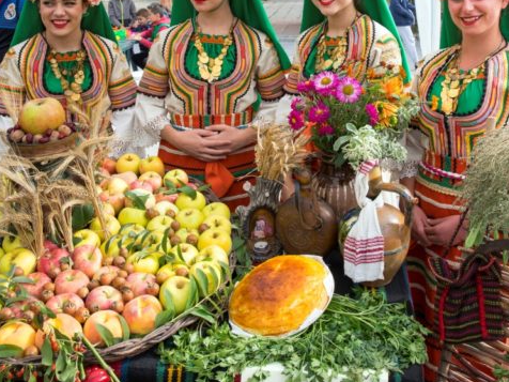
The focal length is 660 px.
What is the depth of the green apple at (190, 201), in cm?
257.3
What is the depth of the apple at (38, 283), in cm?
197.0
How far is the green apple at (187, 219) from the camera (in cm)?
241.0
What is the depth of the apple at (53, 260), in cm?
208.8
